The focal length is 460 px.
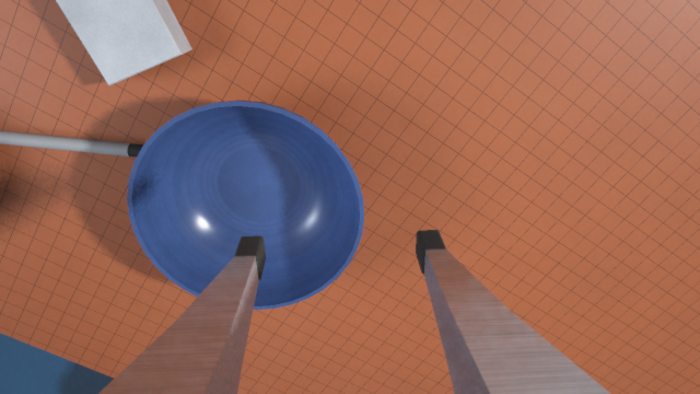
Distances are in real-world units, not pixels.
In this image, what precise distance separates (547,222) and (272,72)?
9.81 inches

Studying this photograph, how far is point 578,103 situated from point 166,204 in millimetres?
309

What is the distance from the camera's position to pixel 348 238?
0.33 m

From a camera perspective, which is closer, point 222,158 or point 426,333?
point 222,158

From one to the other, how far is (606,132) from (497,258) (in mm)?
130

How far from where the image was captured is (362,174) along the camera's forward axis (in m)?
0.35

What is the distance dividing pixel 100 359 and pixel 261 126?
28.5 cm

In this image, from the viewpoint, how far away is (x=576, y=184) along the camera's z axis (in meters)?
0.36

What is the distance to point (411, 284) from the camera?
0.40 meters

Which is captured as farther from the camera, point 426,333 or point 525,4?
point 426,333

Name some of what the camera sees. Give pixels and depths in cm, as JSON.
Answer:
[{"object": "bowl", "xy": [246, 193], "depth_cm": 35.3}, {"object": "pen", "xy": [69, 143], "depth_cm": 32.6}, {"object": "box", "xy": [126, 34], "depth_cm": 28.1}]

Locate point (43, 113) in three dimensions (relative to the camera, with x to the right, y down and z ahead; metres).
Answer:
(-0.219, -0.060, 0.326)

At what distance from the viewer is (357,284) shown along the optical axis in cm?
39.8

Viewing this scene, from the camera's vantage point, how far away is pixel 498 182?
0.36m

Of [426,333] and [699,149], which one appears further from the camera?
[426,333]

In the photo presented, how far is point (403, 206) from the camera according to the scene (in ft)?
1.20

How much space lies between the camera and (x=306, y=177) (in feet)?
1.14

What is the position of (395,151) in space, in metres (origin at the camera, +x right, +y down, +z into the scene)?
(0.034, -0.034, 0.346)
